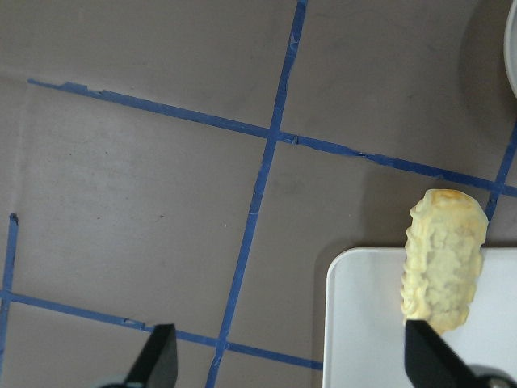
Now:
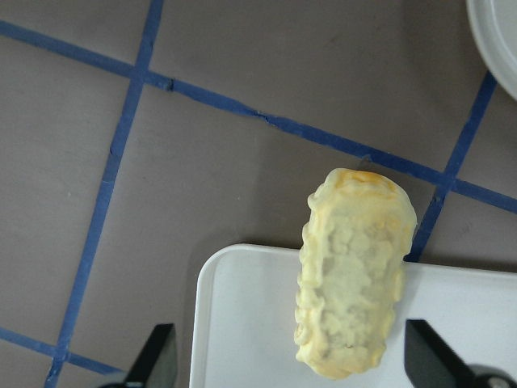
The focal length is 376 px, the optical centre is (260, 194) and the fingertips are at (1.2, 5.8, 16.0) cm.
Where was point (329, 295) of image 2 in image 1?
[431, 277]
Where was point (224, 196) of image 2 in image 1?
[339, 214]
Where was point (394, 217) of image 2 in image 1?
[474, 220]
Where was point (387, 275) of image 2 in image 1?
[471, 259]
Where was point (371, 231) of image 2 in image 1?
[460, 231]
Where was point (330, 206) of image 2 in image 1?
[430, 217]
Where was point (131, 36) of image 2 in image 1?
[266, 108]
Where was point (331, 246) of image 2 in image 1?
[432, 243]
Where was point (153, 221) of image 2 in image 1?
[288, 239]
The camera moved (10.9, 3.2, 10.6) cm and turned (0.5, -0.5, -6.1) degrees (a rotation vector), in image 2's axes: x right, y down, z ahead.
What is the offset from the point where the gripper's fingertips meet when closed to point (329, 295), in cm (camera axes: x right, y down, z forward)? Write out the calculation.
In image 1: (431, 277)
Lens distortion: small
Without the rotation = (431, 277) rotated by (-0.5, 0.5, 6.1) degrees = (425, 299)
Disparity in x = 425 − 329 = 96 px
Pixels from centre = 425 − 260 = 165 px
Depth = (focal length × move right − pixels from centre × move ahead) / disparity = (376 × 10.9 − 165 × 10.6) / 96 = (4098.4 − 1749) / 96 = 2349.4 / 96 = 24.5 cm
Right of the camera = (x − centre x) × depth / focal length = (329 − 260) × 24.5 / 376 = 4.5 cm
Down from the camera = (y − centre y) × depth / focal length = (295 − 194) × 24.5 / 376 = 6.6 cm
Offset = (right, down, depth) − fingertips = (4.5, 6.6, 24.5) − (1.2, 5.8, 16.0) = (3.3, 0.8, 8.5) cm
Between the fingers? no
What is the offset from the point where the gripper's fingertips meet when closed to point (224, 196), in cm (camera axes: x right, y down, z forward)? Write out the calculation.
In image 1: (339, 214)
Lens distortion: small
Without the rotation = (339, 214) rotated by (-0.5, 0.5, 6.1) degrees = (340, 226)
Disparity in x = 340 − 224 = 116 px
Pixels from centre = 340 − 260 = 80 px
Depth = (focal length × move right − pixels from centre × move ahead) / disparity = (376 × 10.9 − 80 × 10.6) / 116 = (4098.4 − 848) / 116 = 3250.4 / 116 = 28.0 cm
Right of the camera = (x − centre x) × depth / focal length = (224 − 260) × 28.0 / 376 = -2.7 cm
Down from the camera = (y − centre y) × depth / focal length = (196 − 194) × 28.0 / 376 = 0.1 cm
Offset = (right, down, depth) − fingertips = (-2.7, 0.1, 28.0) − (1.2, 5.8, 16.0) = (-3.9, -5.7, 12.0) cm
Between the fingers? no
